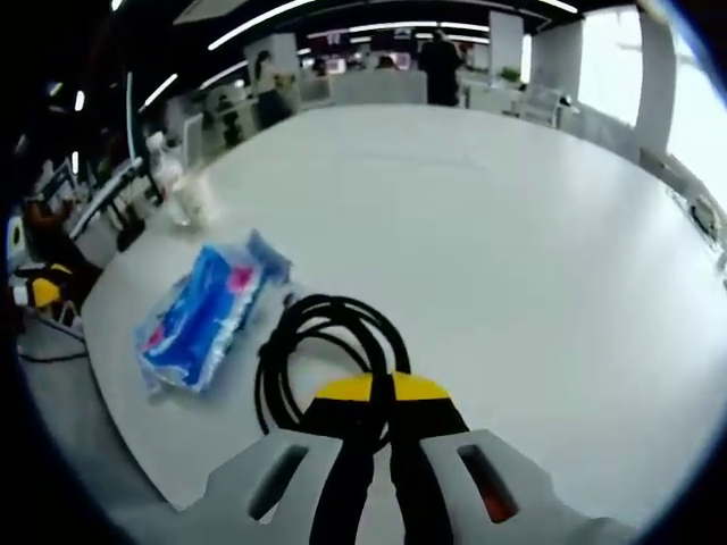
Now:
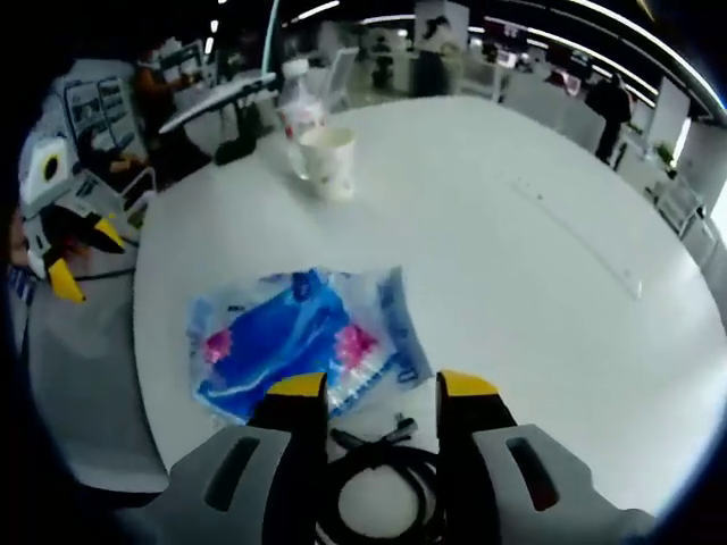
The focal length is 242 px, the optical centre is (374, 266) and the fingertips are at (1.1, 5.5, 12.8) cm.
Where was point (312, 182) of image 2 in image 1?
[191, 221]
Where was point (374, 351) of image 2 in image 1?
[252, 275]
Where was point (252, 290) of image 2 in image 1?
[169, 296]
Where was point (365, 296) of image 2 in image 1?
[239, 252]
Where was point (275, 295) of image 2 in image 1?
[184, 288]
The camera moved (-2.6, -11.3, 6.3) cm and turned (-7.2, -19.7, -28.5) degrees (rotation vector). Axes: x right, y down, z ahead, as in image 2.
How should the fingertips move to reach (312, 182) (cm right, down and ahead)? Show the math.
Match in image 1: (191, 221)
Lens distortion: too large to triangulate
Depth by eye ≈ 27.6 cm
Right of the camera ≈ -7.6 cm
Down from the camera ≈ -10.3 cm
From the fingertips = (right, down, depth) − fingertips = (-7.6, -10.3, 27.6) − (1.1, 5.5, 12.8) = (-8.7, -15.8, 14.8) cm
If I closed now, would that point be between the fingertips? no
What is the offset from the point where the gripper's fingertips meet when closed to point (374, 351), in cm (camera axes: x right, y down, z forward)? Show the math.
Match in image 1: (252, 275)
Lens distortion: small
Without the rotation = (252, 275) rotated by (7.2, 19.7, 28.5) degrees = (357, 211)
Parallax in y = 211 − 351 = -140 px
Pixels from centre = 211 − 266 = -55 px
Depth = (focal length × move down − pixels from centre × move ahead) / parallax = (242 × (-11.3) − (-55) × 6.3) / (-140) = (-2734.6 − (-346.5)) / (-140) = -2388.1 / (-140) = 17.1 cm
Right of the camera ≈ 0.0 cm
Down from the camera ≈ 6.3 cm
From the fingertips = (right, down, depth) − fingertips = (0.0, 6.3, 17.1) − (1.1, 5.5, 12.8) = (-1.1, 0.8, 4.3) cm
If I closed now, would that point be between the fingertips? no
